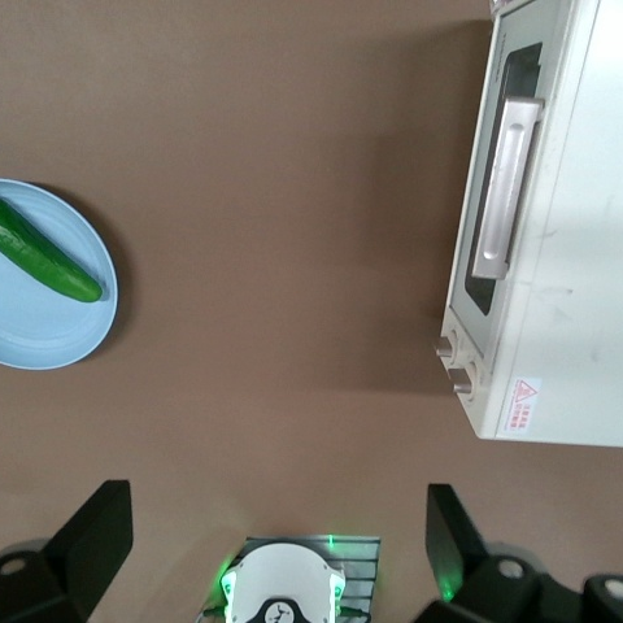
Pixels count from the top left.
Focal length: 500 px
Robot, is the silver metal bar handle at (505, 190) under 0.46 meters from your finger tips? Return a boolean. true
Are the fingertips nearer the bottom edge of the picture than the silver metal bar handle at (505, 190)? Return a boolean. true
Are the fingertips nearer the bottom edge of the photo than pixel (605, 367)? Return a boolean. true
